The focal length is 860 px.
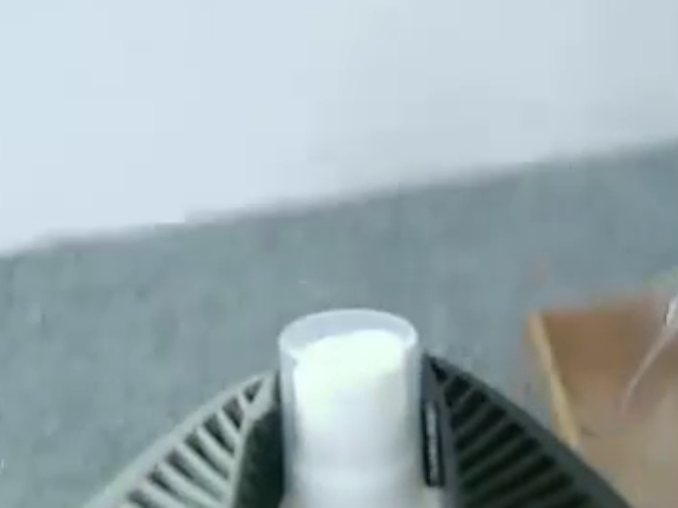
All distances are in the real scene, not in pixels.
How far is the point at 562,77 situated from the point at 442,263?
0.593 ft

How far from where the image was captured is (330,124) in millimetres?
605

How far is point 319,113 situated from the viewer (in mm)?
599

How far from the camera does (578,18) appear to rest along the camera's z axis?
574 millimetres

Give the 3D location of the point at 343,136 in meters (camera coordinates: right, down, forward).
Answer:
(0.004, -0.084, 0.611)

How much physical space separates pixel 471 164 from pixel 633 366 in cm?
21.3

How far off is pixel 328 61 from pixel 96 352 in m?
0.24

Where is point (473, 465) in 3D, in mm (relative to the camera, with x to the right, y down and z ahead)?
(16, 26, 104)

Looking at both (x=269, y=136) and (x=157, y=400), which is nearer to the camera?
(x=157, y=400)

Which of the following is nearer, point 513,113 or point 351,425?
point 351,425

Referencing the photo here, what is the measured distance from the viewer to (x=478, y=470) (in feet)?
0.34

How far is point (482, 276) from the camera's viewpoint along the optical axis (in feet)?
1.70

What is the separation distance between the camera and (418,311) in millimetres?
498

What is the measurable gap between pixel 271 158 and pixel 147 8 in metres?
0.13

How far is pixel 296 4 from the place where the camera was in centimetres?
55.0

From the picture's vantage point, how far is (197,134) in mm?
597

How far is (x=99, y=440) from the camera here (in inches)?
17.51

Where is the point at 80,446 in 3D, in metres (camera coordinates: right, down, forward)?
(-0.130, 0.097, 0.444)

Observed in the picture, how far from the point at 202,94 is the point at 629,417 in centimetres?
33.8

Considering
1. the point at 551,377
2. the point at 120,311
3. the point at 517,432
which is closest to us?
the point at 517,432

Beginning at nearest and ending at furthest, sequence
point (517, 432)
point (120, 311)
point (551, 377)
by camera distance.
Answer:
point (517, 432) < point (551, 377) < point (120, 311)

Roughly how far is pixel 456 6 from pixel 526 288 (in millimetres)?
193
